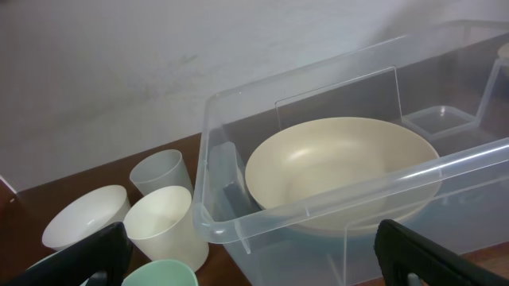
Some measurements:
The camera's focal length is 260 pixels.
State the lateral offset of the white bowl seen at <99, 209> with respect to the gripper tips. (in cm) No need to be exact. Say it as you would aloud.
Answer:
left twenty-six centimetres
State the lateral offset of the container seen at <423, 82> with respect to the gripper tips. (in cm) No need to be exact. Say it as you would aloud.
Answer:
right twenty-seven centimetres
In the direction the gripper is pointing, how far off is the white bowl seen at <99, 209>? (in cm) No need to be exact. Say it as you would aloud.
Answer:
twenty-six centimetres
